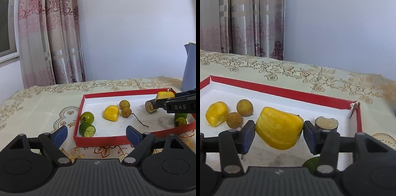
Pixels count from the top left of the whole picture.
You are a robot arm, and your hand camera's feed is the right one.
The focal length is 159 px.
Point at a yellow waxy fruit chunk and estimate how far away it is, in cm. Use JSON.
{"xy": [280, 128], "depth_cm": 12.9}
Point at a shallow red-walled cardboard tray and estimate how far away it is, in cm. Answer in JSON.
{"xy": [283, 92], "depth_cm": 29.8}
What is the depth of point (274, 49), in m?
1.132
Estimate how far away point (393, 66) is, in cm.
77.0
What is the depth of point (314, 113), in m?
0.281
